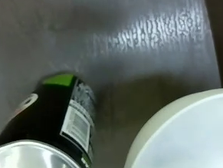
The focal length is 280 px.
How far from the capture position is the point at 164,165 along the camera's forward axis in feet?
0.542

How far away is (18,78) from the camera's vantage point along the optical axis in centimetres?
21.5

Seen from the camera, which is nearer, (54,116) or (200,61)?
(54,116)

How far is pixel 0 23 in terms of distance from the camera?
20.5cm

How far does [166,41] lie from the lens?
21.7 cm

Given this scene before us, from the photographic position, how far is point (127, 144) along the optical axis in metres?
0.233

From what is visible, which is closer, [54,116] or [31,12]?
[54,116]

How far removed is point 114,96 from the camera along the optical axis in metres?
0.224

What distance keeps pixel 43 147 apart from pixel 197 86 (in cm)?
15.0

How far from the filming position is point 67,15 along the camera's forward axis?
8.17 inches

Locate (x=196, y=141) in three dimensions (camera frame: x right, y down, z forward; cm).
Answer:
(5.2, 3.5, 16.1)

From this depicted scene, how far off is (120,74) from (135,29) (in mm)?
38

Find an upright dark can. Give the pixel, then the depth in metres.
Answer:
(47, 162), 0.127 metres

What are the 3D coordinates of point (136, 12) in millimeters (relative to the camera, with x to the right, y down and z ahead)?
(20, -56, 210)

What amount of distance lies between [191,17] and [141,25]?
0.141ft

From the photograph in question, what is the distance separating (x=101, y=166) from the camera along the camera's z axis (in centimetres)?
23.6

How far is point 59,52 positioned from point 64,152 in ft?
0.345

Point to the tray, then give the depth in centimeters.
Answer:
[99,12], 20.9 centimeters
